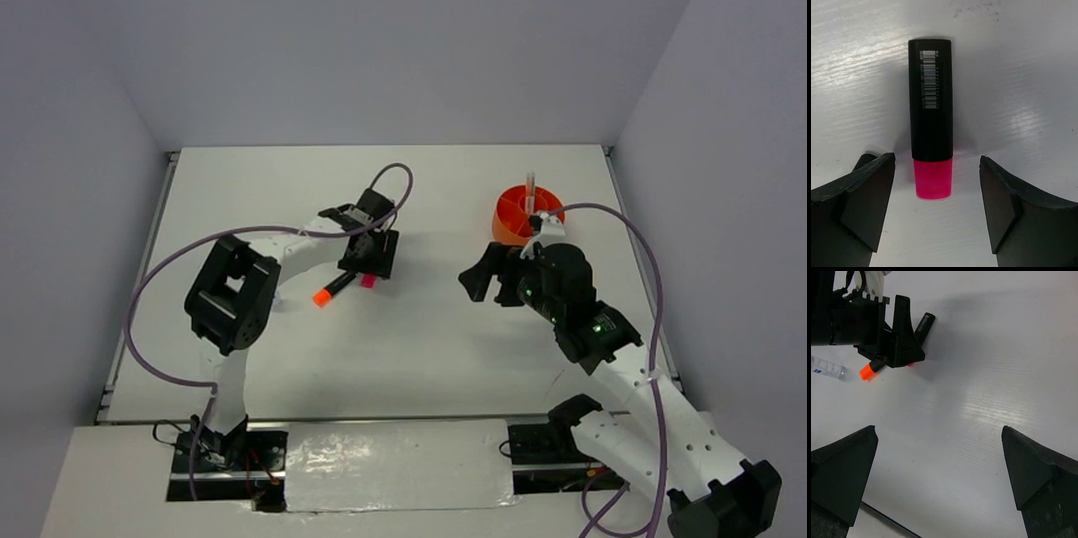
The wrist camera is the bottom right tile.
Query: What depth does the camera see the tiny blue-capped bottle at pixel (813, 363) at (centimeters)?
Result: 44.0 cm.
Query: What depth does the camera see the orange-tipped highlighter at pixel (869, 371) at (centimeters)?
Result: 44.5 cm.
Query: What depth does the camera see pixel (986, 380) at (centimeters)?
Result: 33.7 cm.
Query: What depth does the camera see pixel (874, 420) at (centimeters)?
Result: 43.7 cm.
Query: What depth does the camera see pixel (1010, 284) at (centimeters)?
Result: 34.2 cm.
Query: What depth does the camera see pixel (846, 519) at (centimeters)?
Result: 10.6 cm.
